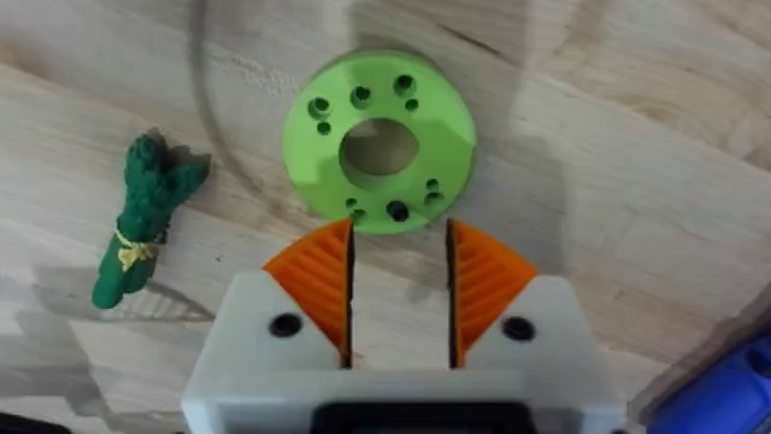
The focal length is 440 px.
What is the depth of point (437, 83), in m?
0.184
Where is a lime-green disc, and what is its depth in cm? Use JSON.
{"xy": [381, 84], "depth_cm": 18.4}
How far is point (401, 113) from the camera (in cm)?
19.0
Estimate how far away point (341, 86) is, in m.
0.184
